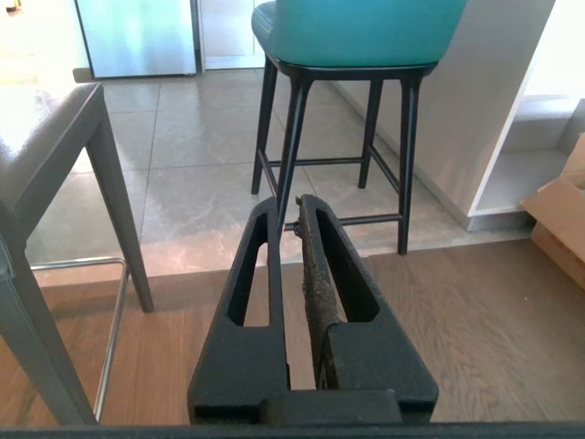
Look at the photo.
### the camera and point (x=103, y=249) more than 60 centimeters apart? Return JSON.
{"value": true}

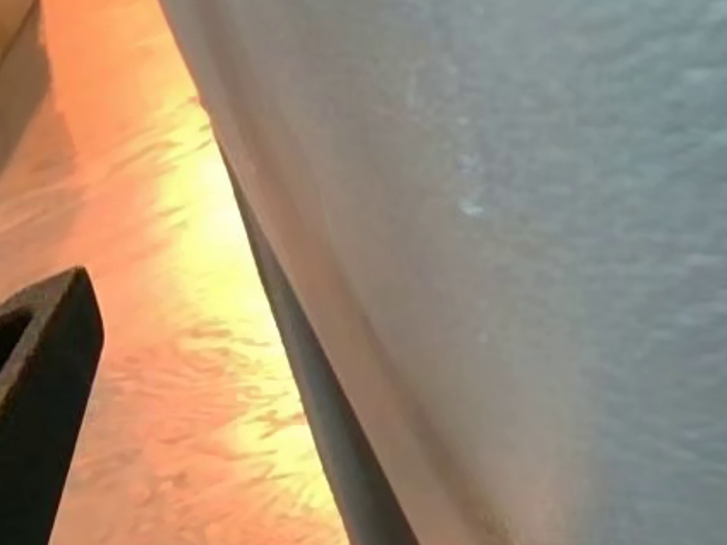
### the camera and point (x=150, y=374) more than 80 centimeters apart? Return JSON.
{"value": true}

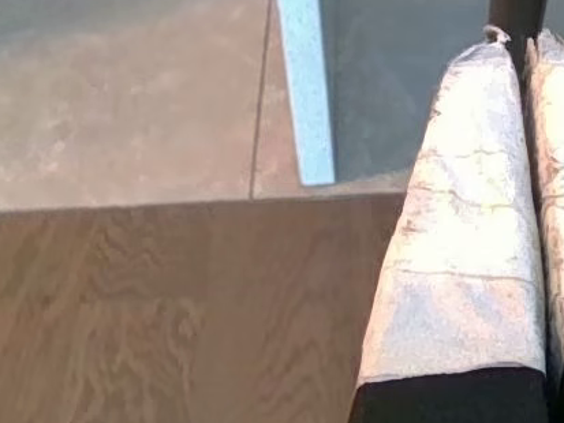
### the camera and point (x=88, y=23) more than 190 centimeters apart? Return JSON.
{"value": false}

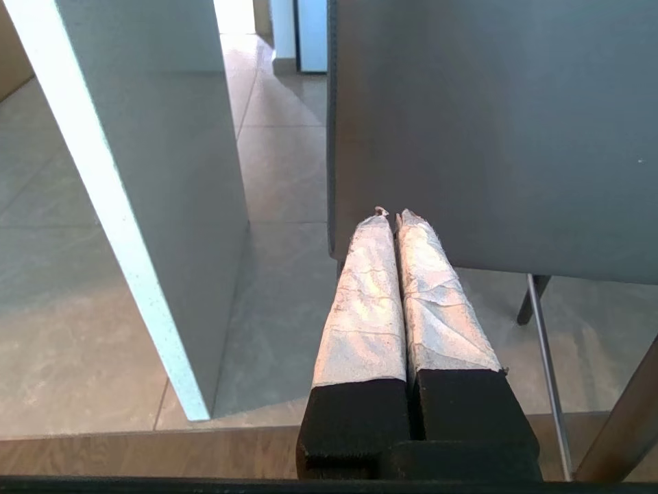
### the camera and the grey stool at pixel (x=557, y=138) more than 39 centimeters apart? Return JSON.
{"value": false}

